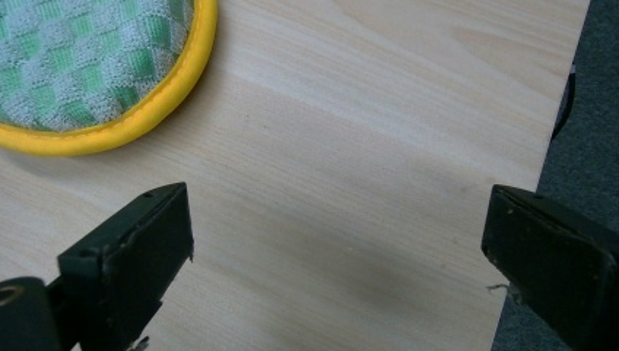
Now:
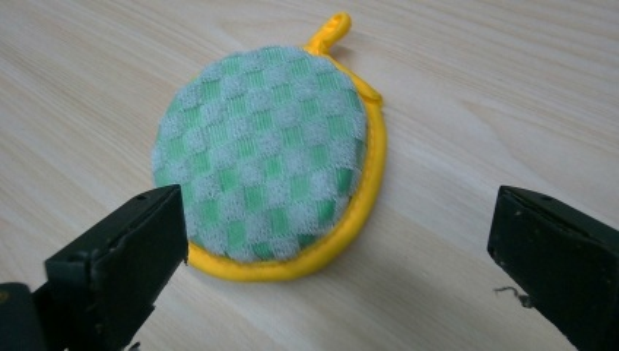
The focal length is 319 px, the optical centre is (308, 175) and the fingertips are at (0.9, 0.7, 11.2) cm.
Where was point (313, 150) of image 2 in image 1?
[125, 4]
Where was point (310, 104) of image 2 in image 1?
out of view
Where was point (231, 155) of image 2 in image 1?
[31, 19]
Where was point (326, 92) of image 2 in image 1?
out of view
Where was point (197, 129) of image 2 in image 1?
out of view
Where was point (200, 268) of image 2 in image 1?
[16, 147]
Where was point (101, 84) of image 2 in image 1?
out of view
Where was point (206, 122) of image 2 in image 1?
out of view
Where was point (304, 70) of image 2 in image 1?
out of view
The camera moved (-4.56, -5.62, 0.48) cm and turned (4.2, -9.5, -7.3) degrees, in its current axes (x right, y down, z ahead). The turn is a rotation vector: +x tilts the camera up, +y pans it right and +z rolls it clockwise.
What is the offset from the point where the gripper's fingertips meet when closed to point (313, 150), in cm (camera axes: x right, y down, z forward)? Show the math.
Same point in image 1: (125, 4)
Lens distortion: small
With the camera's turn undone = (125, 4) rotated by (-4.2, 9.5, 7.3) degrees = (213, 27)
Disparity in y = 27 − 150 = -123 px
Pixels from centre = 27 − 175 = -148 px
Depth = (focal length × move down − pixels from centre × move ahead) / disparity = (319 × (-5.62) − (-148) × 0.48) / (-123) = (-1792.78 − (-71.04)) / (-123) = -1721.74 / (-123) = 14.0 cm
Right of the camera = (x − centre x) × depth / focal length = (313 − 308) × 14.0 / 319 = 0.2 cm
Down from the camera = (y − centre y) × depth / focal length = (150 − 175) × 14.0 / 319 = -1.1 cm
Offset = (right, down, depth) − fingertips = (0.2, -1.1, 14.0) − (0.9, 0.7, 11.2) = (-0.7, -1.8, 2.8) cm
Would the fingertips close on that exact spot? no
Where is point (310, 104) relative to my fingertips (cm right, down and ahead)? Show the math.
Same point in image 1: out of view, so can't triangulate
Estimated depth ≈ 14.5 cm
Right of the camera = (x − centre x) × depth / focal length = (310 − 308) × 14.5 / 319 = 0.1 cm
Down from the camera = (y − centre y) × depth / focal length = (104 − 175) × 14.5 / 319 = -3.2 cm
Offset = (right, down, depth) − fingertips = (0.1, -3.2, 14.5) − (0.9, 0.7, 11.2) = (-0.8, -3.9, 3.3) cm
Would the fingertips close on that exact spot? no
